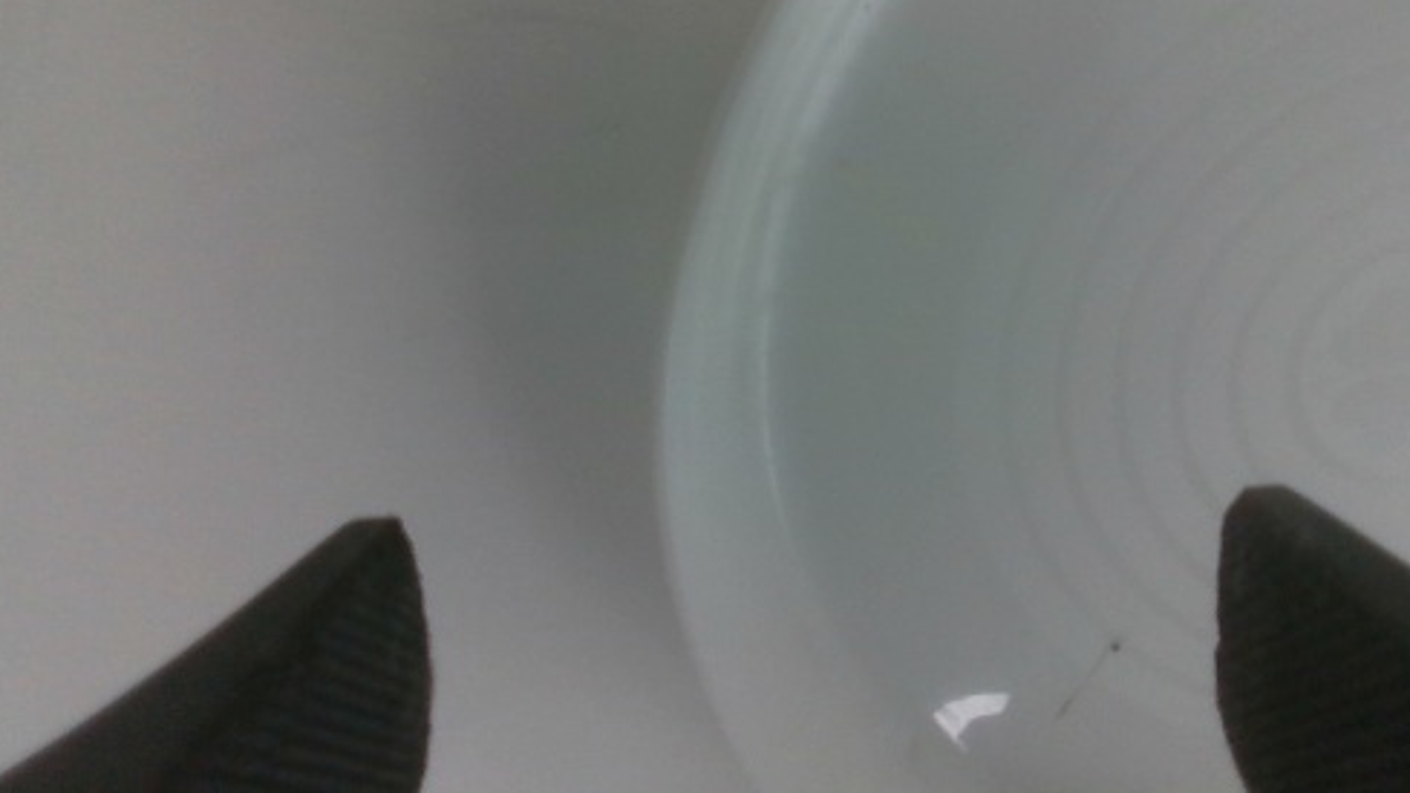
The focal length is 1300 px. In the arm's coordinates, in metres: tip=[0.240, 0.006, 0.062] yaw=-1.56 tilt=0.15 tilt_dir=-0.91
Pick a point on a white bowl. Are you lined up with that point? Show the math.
White bowl: at (1221, 304)
Where the gripper would land: (780, 446)
Gap right in the picture ~ 0.052 m
Gap up in the picture ~ 0.015 m
Picture right, in the arm's axes = (cos(yaw), sin(yaw)) = (cos(-1.56), sin(-1.56)) = (0.011, -1.000)
Picture up, in the arm's axes = (-sin(yaw), cos(yaw)) = (1.000, 0.011)
Move = gap right * picture right + gap up * picture up = 0.052 * (0.011, -1.000) + 0.015 * (1.000, 0.011) = (0.016, -0.052) m
Goal = tip + move = (0.240, 0.006) + (0.016, -0.052) = (0.256, -0.046) m
Distance to move = sqrt(0.016**2 + (-0.052)**2) = 0.054 m
Lined up (within 0.02 m)? 0.054 >= 0.02, so no
